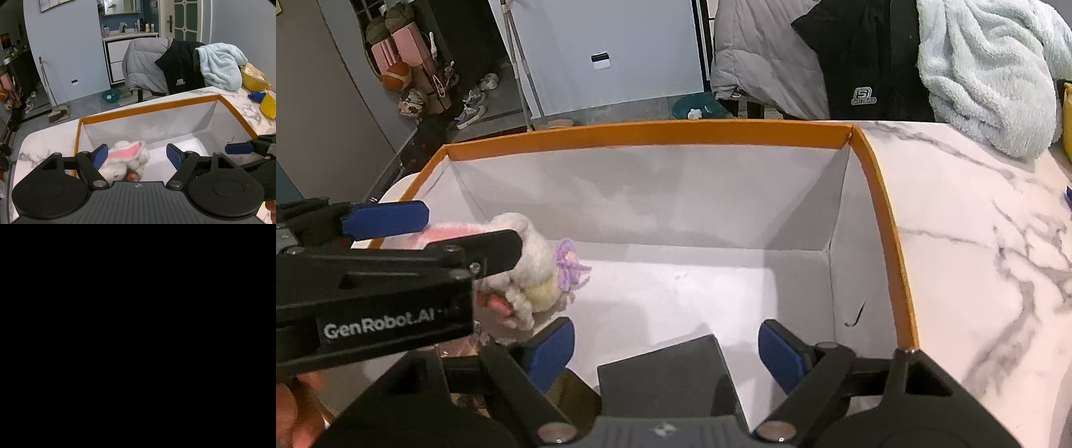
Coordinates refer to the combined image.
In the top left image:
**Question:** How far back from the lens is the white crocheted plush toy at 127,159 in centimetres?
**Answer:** 18.4

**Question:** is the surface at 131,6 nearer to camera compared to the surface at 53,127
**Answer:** no

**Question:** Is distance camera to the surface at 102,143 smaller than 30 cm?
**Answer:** yes

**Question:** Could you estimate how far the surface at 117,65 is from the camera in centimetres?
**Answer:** 165.3

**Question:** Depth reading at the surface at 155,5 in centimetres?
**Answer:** 127.4

